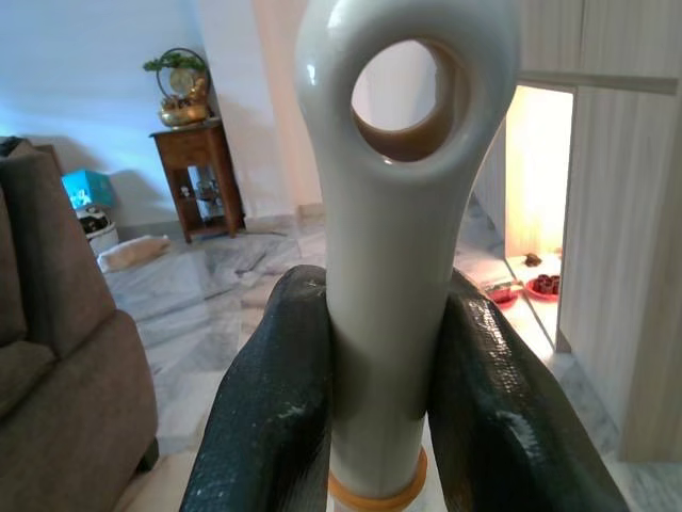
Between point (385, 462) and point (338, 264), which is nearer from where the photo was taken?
point (338, 264)

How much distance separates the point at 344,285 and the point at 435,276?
1.4 centimetres

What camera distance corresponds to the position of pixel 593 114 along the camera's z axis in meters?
0.926

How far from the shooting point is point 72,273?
0.839m

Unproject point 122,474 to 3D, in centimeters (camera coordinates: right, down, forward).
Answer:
(-47.2, 47.0, 91.5)

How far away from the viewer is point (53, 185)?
0.825 metres

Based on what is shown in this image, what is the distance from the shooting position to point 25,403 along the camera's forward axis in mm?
733

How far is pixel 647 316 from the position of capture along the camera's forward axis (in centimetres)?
78.5

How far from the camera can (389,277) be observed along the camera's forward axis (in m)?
0.064

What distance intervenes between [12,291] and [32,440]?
0.837 ft

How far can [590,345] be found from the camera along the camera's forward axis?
1.033 m

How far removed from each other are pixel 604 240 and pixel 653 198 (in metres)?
0.188

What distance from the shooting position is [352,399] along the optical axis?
7.7cm

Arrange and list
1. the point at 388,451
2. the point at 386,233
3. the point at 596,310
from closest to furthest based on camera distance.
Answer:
the point at 386,233 → the point at 388,451 → the point at 596,310

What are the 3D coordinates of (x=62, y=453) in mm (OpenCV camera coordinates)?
(-503, 359, 770)

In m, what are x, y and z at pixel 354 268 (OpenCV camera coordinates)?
(0.002, 0.002, 0.065)

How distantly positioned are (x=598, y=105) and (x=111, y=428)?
1.202m

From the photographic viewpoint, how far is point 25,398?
0.735 m

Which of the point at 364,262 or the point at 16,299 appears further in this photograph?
the point at 16,299

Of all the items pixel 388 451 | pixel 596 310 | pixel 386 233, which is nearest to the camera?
pixel 386 233

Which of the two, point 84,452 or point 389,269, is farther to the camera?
point 84,452

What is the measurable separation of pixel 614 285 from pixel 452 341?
3.214 ft

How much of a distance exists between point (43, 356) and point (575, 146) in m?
1.205
